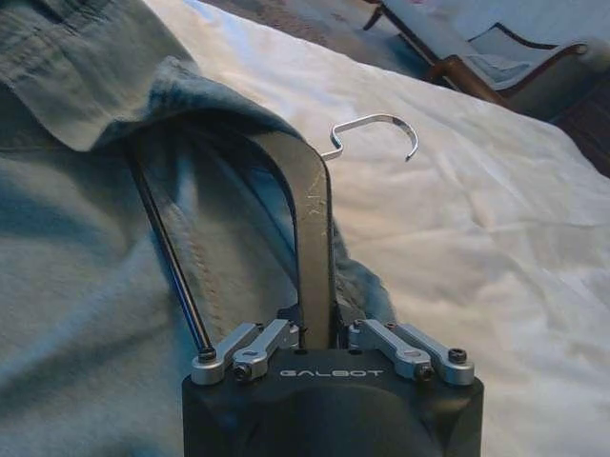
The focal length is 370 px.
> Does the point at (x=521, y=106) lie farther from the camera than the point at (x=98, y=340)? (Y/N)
Y
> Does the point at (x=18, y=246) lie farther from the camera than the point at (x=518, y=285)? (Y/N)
N
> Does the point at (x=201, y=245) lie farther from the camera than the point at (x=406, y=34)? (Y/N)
N
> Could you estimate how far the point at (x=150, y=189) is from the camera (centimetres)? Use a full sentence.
The distance between the lens and the point at (x=150, y=189) is 27.7 cm.
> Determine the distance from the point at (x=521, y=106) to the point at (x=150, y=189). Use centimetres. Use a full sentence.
The vector from the point at (x=521, y=106) to the point at (x=150, y=189) has a length of 290.3 cm.
